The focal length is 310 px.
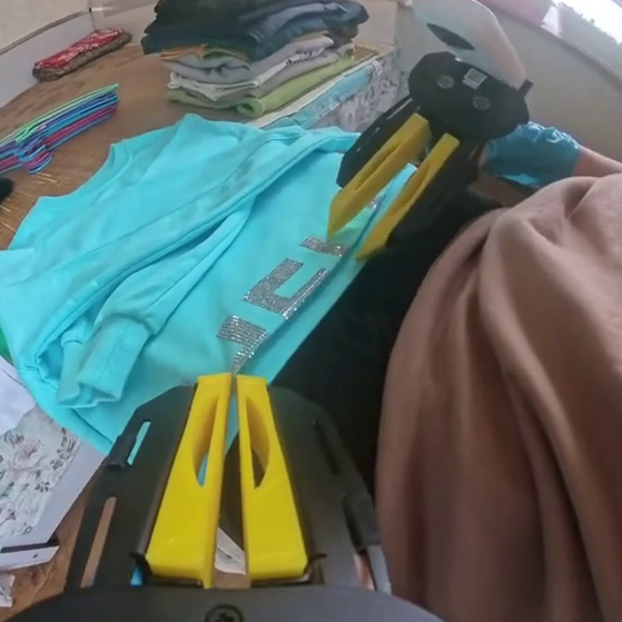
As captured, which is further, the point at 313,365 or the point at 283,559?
the point at 313,365

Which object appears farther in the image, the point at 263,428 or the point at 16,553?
the point at 16,553

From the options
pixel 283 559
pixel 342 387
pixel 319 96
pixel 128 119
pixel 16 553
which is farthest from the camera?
pixel 319 96

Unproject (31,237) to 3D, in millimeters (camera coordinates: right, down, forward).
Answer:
(-461, -155, 396)

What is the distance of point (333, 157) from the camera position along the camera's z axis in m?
0.418

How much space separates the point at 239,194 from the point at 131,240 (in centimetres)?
15.2

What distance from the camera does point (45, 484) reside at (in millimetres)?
417

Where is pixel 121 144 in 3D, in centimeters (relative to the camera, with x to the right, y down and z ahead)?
(-37.7, -38.3, 55.8)

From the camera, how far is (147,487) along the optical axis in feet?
0.201

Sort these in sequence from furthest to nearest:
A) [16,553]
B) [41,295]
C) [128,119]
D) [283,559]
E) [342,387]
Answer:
[128,119]
[16,553]
[41,295]
[342,387]
[283,559]

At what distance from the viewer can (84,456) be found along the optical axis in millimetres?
557

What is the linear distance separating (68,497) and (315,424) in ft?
2.883

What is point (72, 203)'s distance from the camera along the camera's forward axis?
450mm

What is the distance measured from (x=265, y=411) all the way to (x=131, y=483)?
1.87 inches

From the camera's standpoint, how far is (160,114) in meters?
0.699

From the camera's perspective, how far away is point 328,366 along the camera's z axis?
22.3 cm

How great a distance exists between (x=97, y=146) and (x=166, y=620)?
88.2cm

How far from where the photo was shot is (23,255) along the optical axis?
0.354 meters

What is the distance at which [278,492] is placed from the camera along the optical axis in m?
0.069

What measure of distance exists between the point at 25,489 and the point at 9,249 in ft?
1.531

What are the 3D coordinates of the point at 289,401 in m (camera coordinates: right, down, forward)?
(-0.006, 0.030, 0.102)

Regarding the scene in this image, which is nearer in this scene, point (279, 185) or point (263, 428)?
point (263, 428)

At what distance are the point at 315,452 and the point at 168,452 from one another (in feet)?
0.137
